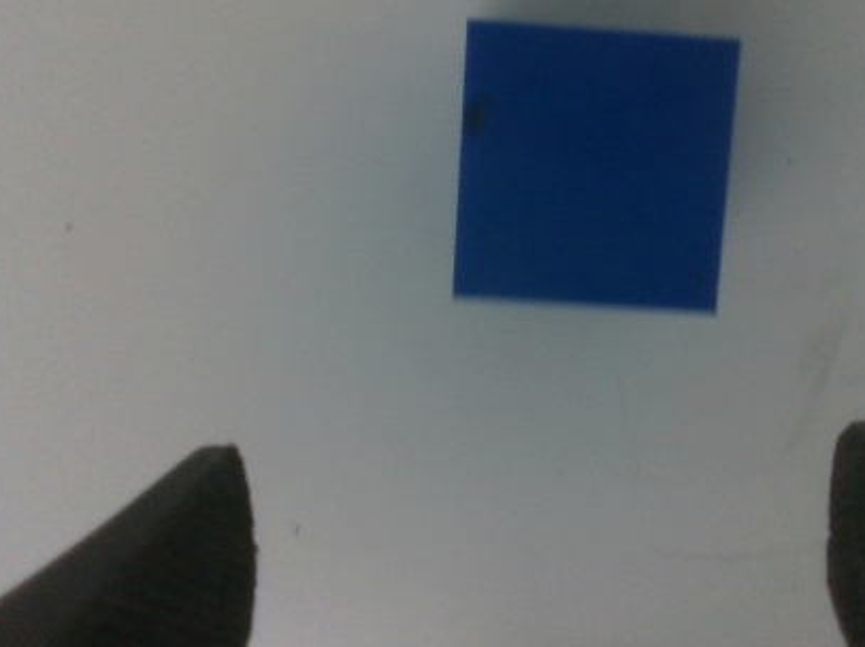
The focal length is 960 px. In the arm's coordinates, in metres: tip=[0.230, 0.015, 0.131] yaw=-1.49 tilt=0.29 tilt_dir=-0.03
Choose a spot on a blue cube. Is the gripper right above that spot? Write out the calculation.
Blue cube: pixel (593, 162)
Going straight down, the gripper lands at: (527, 346)
Gap right in the picture: about 0.011 m
Gap up in the picture: about 0.042 m
Picture right, in the arm's axes = (cos(yaw), sin(yaw)) = (cos(-1.49), sin(-1.49)) = (0.081, -0.997)
Picture up, in the arm's axes = (-sin(yaw), cos(yaw)) = (0.997, 0.081)
Move = gap right * picture right + gap up * picture up = 0.011 * (0.081, -0.997) + 0.042 * (0.997, 0.081) = (0.043, -0.008) m
Goal = tip + move = (0.230, 0.015) + (0.043, -0.008) = (0.273, 0.007) m
Length of the move = sqrt(0.043^2 + (-0.008)^2) = 0.044 m
Lined up (within 0.02 m)? 0.044 >= 0.02, so no
